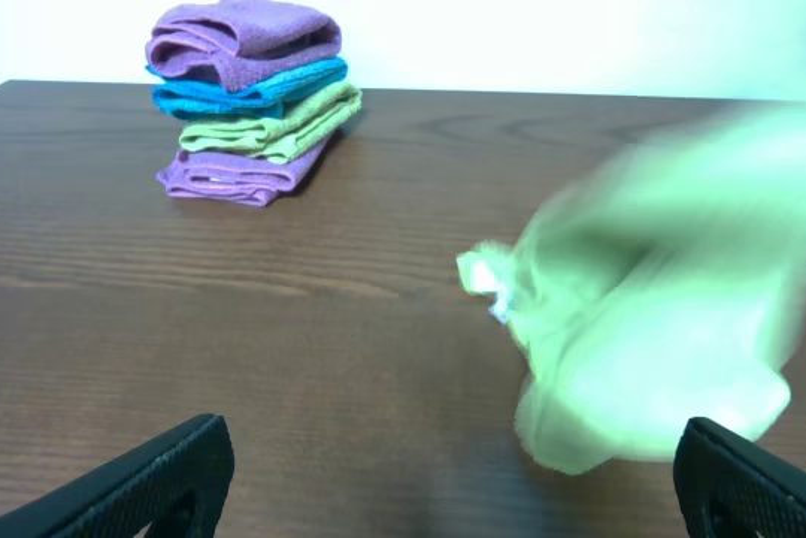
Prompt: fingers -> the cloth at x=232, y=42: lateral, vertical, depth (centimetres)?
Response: Left by 16 cm / up by 7 cm / forward by 33 cm

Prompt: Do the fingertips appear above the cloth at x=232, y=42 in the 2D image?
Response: No

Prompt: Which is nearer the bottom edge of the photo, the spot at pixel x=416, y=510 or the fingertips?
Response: The spot at pixel x=416, y=510

